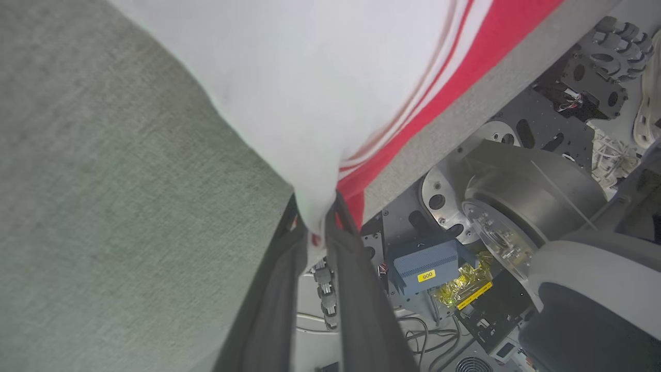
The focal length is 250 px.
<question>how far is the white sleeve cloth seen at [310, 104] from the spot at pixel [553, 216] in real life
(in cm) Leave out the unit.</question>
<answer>33</answer>
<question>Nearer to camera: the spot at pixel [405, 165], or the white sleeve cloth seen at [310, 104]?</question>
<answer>white sleeve cloth seen at [310, 104]</answer>
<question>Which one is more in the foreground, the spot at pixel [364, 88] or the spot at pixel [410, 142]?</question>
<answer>spot at pixel [364, 88]</answer>
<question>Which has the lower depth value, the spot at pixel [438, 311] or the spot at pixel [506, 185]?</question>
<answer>spot at pixel [506, 185]</answer>
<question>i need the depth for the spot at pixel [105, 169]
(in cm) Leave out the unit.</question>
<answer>9</answer>
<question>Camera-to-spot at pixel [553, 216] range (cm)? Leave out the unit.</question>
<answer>28</answer>
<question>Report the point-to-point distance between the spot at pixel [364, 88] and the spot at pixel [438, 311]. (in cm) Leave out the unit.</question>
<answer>60</answer>
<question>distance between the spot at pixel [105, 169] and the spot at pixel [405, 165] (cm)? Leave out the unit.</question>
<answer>15</answer>
